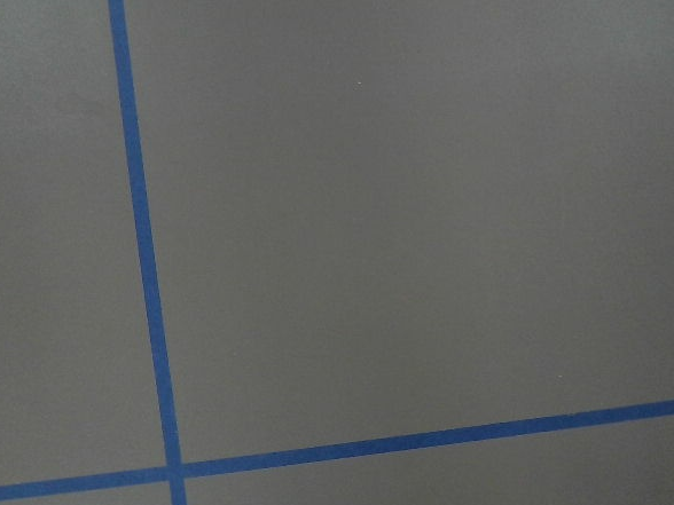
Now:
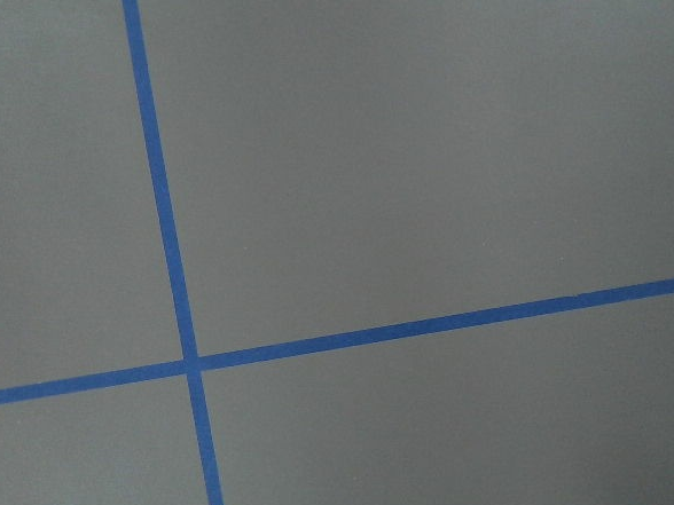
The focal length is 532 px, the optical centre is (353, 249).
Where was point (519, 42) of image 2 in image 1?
[522, 154]
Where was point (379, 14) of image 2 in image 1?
[380, 122]
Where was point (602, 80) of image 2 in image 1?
[606, 195]
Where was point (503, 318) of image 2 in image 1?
[498, 435]
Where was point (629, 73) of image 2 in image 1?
[635, 189]
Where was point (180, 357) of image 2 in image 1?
[163, 463]
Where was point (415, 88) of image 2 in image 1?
[414, 198]
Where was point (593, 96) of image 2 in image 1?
[596, 211]
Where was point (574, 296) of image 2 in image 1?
[572, 414]
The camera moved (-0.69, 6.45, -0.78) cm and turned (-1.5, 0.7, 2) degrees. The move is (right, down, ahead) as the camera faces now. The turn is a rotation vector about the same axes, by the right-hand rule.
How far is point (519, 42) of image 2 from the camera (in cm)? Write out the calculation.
Match in image 1: (522, 154)
Lens distortion: small
Corrected for the turn = (522, 154) rotated by (1.5, -0.7, -2) degrees = (512, 134)
Shift in y = 134 - 42 = 92 px
Pixels from centre = 134 - 249 = -115 px
Depth = (focal length * move down - pixels from centre * move ahead) / shift = (532 * 6.45 - (-115) * (-0.78)) / 92 = (3431.4 - 89.7) / 92 = 3341.7 / 92 = 36.3 cm
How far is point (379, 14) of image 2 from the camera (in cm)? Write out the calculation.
Match in image 1: (380, 122)
Lens distortion: small
Corrected for the turn = (380, 122) rotated by (1.5, -0.7, -2) degrees = (369, 106)
Shift in y = 106 - 14 = 92 px
Pixels from centre = 106 - 249 = -143 px
Depth = (focal length * move down - pixels from centre * move ahead) / shift = (532 * 6.45 - (-143) * (-0.78)) / 92 = (3431.4 - 111.54) / 92 = 3319.86 / 92 = 36.1 cm
